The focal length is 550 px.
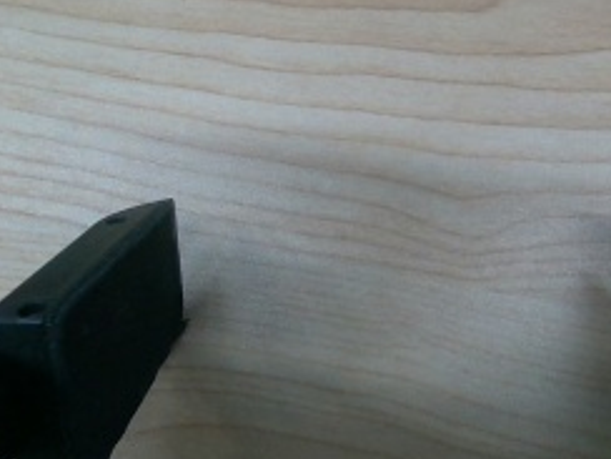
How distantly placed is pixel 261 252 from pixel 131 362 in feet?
0.124

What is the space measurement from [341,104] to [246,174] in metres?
0.027

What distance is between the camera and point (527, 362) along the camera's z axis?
0.095 m

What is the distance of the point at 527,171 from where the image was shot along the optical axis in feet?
0.366

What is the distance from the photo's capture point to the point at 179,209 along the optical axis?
4.50 inches

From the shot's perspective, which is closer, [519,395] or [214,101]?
[519,395]

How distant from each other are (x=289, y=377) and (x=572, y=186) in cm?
6.9

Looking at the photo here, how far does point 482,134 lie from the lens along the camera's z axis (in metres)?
0.116

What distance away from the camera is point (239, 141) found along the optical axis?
0.394 feet

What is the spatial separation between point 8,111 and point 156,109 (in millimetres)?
34

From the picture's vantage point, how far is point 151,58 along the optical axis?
13.2 cm

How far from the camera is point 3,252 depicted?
11.3cm

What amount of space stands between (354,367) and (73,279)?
0.051 metres

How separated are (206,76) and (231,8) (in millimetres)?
22

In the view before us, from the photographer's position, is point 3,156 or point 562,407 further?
point 3,156

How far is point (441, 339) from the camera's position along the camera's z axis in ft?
0.323

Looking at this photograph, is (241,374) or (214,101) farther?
(214,101)

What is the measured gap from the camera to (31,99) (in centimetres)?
12.9

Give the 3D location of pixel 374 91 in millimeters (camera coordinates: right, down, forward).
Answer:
(16, -32, 123)

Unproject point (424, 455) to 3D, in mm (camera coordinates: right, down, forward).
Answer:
(20, 38, 91)

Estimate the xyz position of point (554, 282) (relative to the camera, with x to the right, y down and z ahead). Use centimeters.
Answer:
(4.8, 1.0, 10.1)
